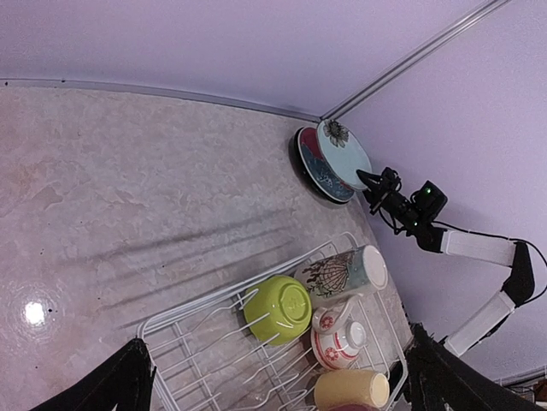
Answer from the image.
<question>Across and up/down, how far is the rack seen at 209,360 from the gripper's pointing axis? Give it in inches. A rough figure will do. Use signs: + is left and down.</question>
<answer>[3, 10]</answer>
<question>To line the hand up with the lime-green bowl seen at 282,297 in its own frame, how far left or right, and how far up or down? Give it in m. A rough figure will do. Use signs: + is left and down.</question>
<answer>[-0.01, 0.21]</answer>
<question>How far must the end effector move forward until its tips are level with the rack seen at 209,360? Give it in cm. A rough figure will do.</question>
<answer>18</answer>
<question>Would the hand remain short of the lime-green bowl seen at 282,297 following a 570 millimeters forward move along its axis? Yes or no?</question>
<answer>No</answer>
